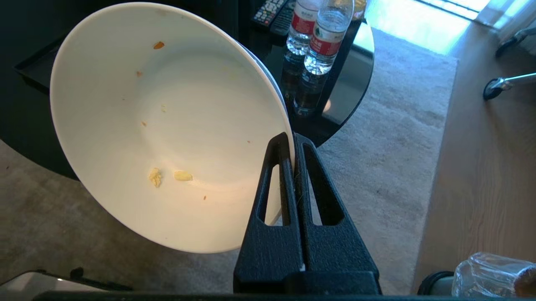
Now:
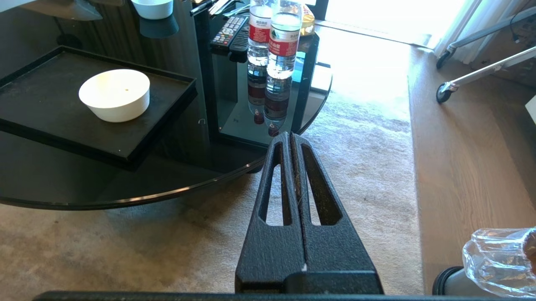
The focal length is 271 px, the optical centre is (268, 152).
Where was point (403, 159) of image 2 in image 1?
[427, 156]
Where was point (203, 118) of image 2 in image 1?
hidden
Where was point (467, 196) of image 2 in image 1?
[482, 205]
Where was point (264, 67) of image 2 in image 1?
[302, 57]
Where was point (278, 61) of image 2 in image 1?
[317, 58]
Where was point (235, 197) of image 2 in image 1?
hidden
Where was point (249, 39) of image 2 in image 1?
[291, 26]
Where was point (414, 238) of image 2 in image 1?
[416, 238]
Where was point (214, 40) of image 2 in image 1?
[255, 17]
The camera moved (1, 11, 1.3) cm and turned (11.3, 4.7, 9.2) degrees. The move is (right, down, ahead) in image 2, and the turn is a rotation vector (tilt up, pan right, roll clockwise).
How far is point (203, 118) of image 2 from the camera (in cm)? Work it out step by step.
In image 1: hidden, so can't triangulate
Estimated depth ≈ 52.5 cm
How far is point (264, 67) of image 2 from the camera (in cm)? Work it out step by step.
In image 1: (302, 57)
Lens distortion: small
Corrected for the turn = (302, 57) rotated by (-11.3, -4.7, -9.2) degrees = (268, 112)
Parallax in y = 112 − 67 = 45 px
Pixels from centre = 112 − 152 = -40 px
Depth = (focal length × move down − pixels from centre × move ahead) / parallax = (271 × 11 − (-40) × 1.3) / 45 = (2981 − (-52)) / 45 = 3033 / 45 = 67.4 cm
